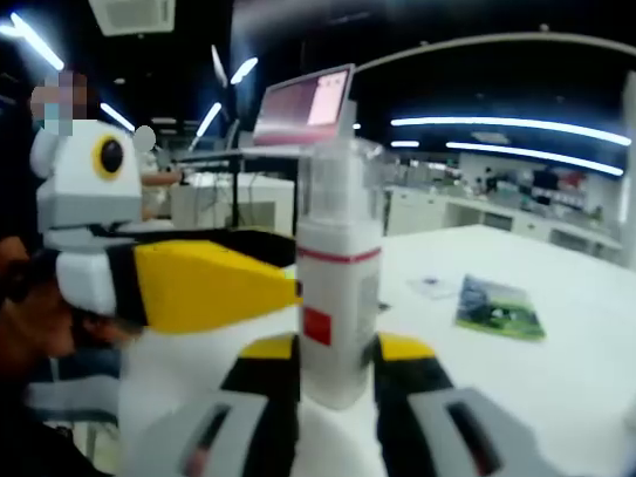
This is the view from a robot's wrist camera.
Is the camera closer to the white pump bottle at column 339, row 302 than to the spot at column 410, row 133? yes
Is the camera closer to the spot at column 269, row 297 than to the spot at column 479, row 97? yes
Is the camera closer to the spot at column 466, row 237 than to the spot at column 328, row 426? no
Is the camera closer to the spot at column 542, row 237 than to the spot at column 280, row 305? no
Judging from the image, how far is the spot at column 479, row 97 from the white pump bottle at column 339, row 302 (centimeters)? My estimate is 467.7 cm.
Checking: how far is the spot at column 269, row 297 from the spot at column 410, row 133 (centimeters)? Straight line: 559.9 cm.
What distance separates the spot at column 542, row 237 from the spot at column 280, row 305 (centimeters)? About 239.9 cm, straight-line.
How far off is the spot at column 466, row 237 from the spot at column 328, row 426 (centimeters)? roughly 69.3 cm
